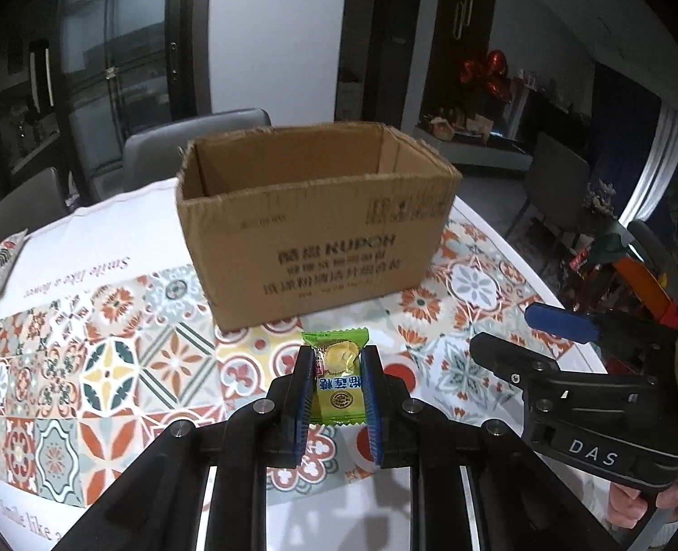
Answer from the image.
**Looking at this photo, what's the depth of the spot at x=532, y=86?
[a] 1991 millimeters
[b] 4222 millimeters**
a

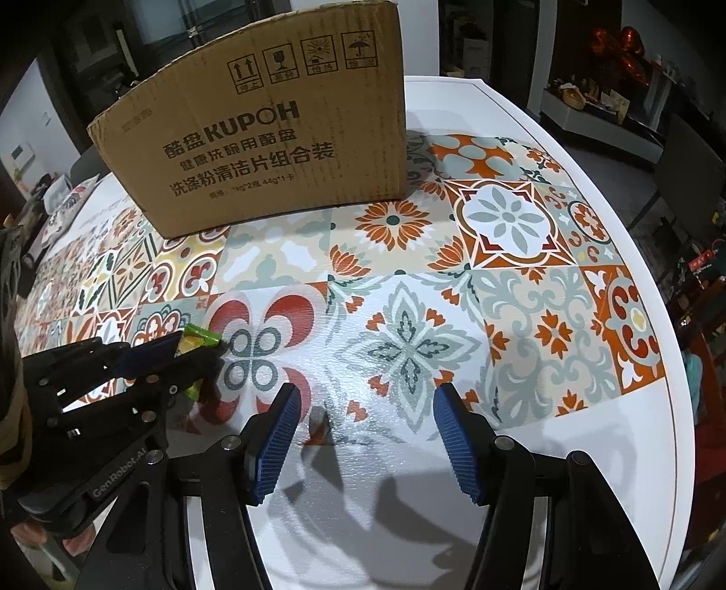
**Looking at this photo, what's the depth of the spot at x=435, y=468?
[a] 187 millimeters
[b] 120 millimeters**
b

